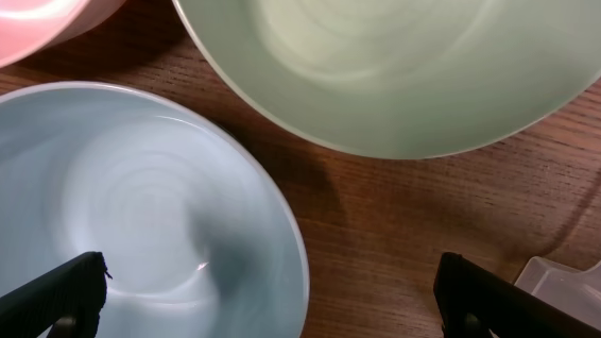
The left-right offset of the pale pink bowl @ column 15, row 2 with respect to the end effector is 9.4 cm left.
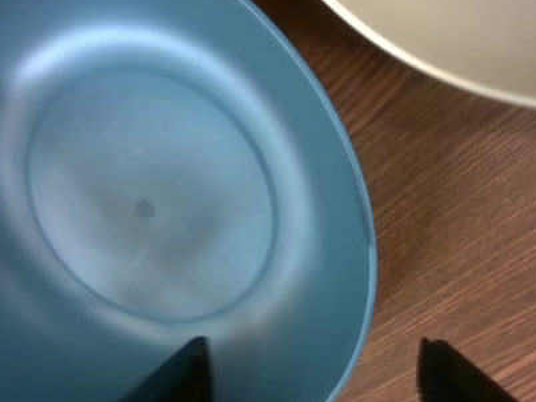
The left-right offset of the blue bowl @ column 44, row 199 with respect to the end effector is 10.8 cm left.
